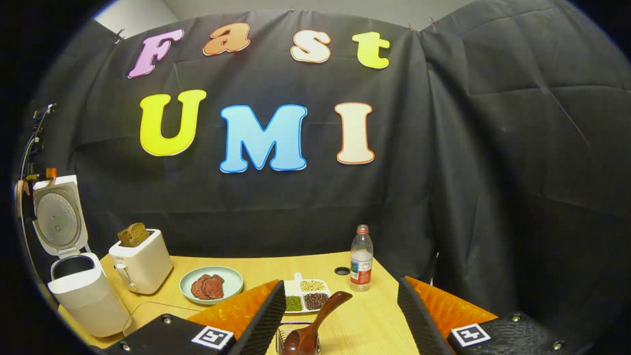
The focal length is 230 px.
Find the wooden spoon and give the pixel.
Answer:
(315, 327)

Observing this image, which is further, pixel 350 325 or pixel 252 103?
pixel 252 103

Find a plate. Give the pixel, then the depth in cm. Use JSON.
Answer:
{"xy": [211, 283], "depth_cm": 52.7}

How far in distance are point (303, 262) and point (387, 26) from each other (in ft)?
4.910

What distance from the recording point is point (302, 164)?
2.969 ft

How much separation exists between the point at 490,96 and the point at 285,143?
0.844 m

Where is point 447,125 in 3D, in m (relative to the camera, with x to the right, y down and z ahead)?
(0.525, -0.249, 0.762)

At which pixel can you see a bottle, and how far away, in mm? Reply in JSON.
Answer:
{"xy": [362, 258], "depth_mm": 529}

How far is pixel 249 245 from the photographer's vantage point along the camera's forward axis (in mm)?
865

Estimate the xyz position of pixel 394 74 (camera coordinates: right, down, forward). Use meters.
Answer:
(0.382, -0.600, 0.955)

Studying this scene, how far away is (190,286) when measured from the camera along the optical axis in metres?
0.516

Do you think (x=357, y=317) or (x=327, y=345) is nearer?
(x=327, y=345)

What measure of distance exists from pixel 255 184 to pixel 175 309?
0.611 metres

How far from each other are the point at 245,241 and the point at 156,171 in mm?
525

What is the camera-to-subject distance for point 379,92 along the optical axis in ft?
3.141

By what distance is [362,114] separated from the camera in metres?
0.934

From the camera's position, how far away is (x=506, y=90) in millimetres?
503

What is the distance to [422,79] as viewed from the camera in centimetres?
89.5

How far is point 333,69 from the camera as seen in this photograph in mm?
928

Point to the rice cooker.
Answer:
(84, 290)

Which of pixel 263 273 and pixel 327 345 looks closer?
pixel 327 345

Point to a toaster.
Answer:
(140, 262)
